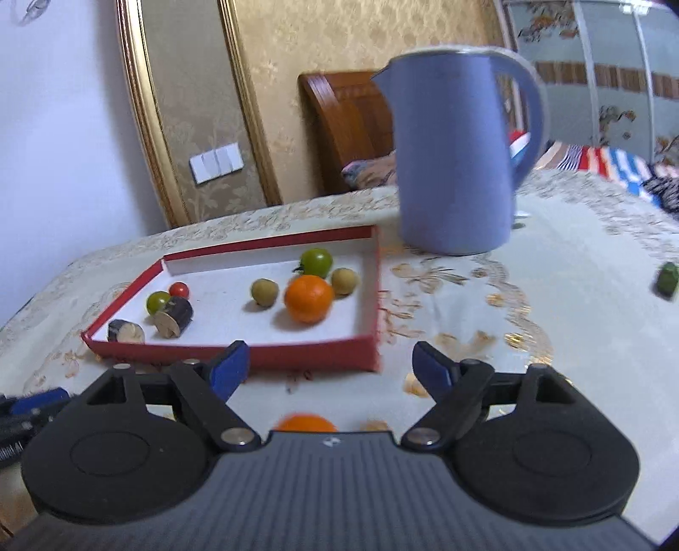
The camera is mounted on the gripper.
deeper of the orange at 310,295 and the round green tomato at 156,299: round green tomato
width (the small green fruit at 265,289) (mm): 28
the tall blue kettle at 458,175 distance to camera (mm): 311
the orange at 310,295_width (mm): 42
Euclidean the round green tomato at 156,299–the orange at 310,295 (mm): 196
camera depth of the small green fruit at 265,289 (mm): 312
